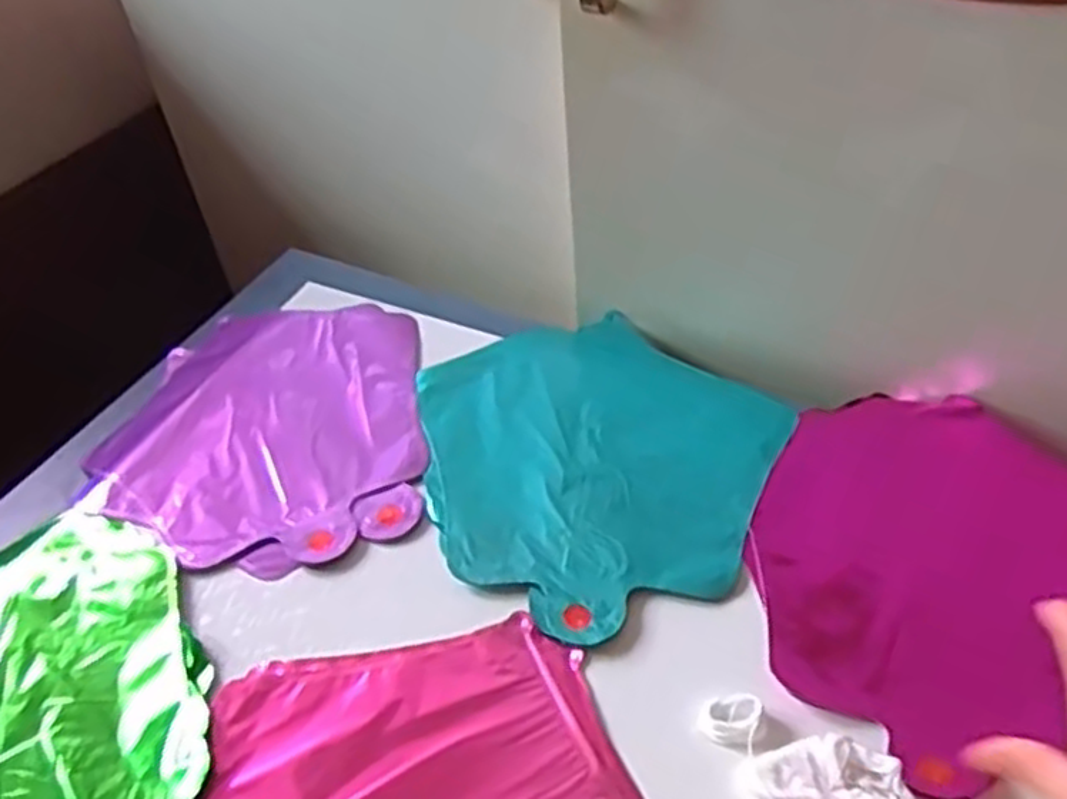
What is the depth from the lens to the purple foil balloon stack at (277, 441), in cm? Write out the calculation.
Edges: (83, 465), (427, 463)
Physical span across the view: about 23.2 cm
Apparent span = sqrt((427 - 83)^2 + (465 - 463)^2) = 344 px
Focal length: about 950 px
Distance = focal length * physical span / apparent span = 950 * 23.2 / 344 = 64.1 cm
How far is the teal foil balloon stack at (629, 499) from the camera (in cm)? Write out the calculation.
Edges: (419, 418), (796, 418)
Physical span across the view: about 24.2 cm
Apparent span = 796 - 419 = 377 px
Distance = focal length * physical span / apparent span = 950 * 24.2 / 377 = 61.0 cm
